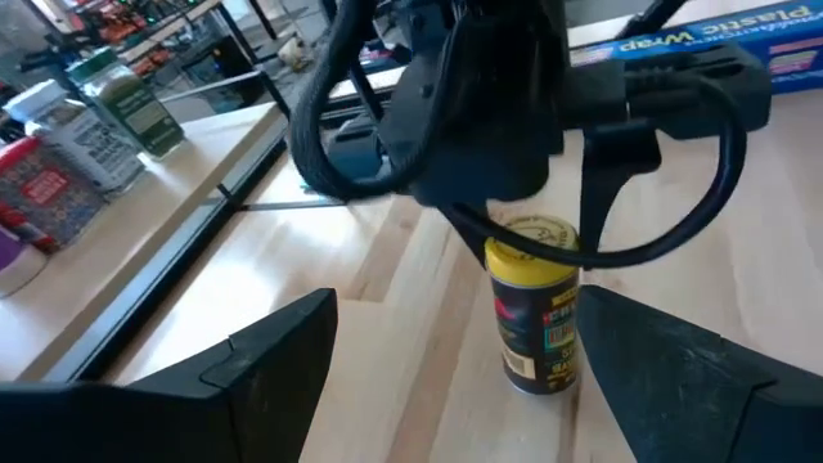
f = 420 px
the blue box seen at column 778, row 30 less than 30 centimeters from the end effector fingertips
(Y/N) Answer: N.
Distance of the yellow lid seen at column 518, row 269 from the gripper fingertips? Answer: Approx. 9.2 centimeters.
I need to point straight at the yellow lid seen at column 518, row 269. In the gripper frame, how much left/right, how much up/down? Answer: 3.8 centimeters right, 2.5 centimeters down.
